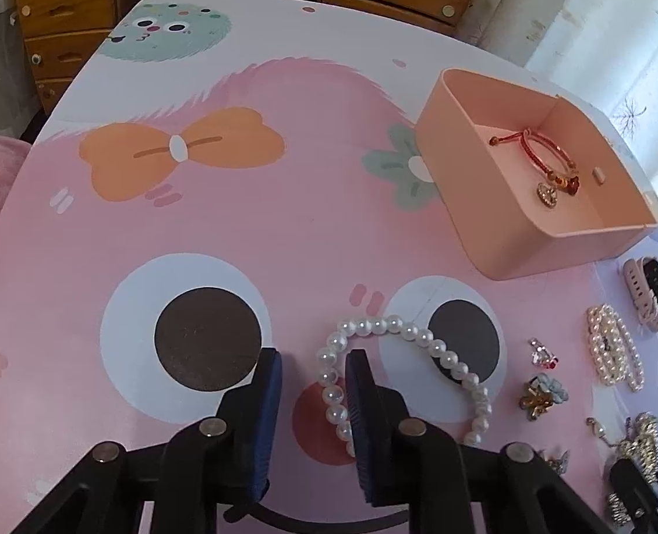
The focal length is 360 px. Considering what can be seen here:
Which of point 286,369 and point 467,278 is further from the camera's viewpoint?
point 467,278

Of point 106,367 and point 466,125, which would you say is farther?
point 466,125

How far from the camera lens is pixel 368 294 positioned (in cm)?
15.5

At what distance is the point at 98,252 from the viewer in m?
0.13

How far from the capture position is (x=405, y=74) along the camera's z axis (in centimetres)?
25.9

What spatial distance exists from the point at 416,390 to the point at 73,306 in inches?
5.73

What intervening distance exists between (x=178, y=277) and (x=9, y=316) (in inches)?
3.26

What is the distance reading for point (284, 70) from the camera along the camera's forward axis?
221mm

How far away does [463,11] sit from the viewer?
0.66 meters

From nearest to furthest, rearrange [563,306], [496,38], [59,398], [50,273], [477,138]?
[59,398] → [50,273] → [477,138] → [563,306] → [496,38]

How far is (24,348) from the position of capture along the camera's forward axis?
10.4 centimetres

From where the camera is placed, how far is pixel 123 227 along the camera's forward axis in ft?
0.46

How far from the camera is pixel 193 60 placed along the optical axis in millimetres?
207

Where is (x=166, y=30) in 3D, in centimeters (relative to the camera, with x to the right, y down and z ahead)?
(-13.0, -19.2, 22.2)

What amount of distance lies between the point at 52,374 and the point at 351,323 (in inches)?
4.91

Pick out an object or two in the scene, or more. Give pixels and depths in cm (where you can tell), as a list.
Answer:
- red cord bracelet (542, 152)
- pink box (476, 199): 16.8 cm
- single-strand pearl bracelet (382, 330)
- cartoon tablecloth (219, 199): 15.9 cm

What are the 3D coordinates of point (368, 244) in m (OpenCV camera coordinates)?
(0.019, -0.011, 0.167)
